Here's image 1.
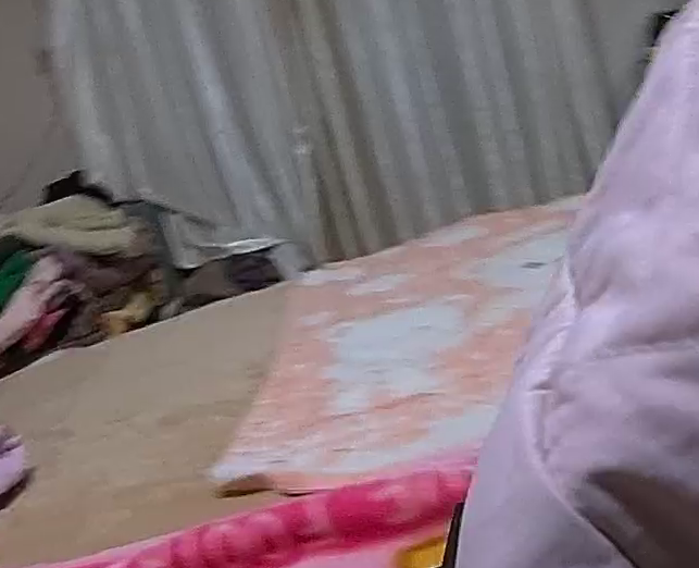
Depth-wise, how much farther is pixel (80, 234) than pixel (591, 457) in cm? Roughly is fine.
216cm

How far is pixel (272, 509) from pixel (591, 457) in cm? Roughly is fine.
56cm

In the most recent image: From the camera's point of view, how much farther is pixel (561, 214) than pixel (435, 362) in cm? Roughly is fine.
53cm

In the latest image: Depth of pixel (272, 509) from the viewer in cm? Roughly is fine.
58cm

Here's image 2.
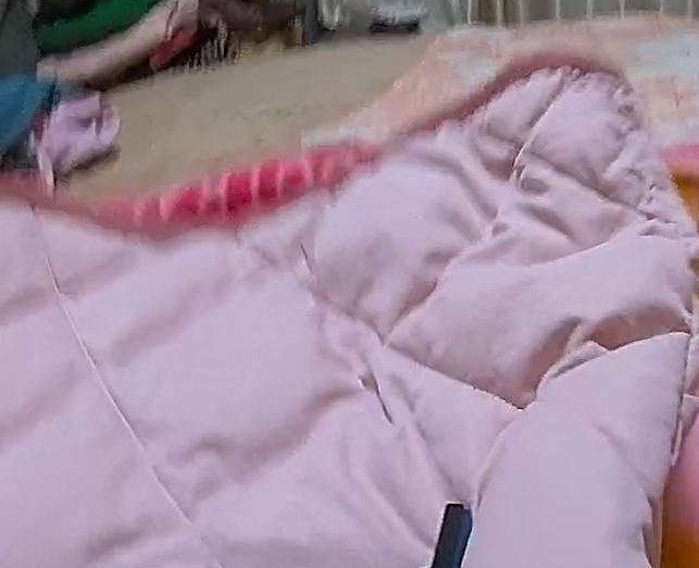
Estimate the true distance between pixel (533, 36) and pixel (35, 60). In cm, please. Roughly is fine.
161cm

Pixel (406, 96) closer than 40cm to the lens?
no

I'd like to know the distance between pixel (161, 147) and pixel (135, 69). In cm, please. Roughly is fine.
109cm

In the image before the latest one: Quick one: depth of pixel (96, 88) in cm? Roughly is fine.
252cm

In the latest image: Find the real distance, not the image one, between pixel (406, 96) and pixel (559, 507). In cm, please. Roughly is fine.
88cm

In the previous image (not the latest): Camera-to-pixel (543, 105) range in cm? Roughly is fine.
251cm

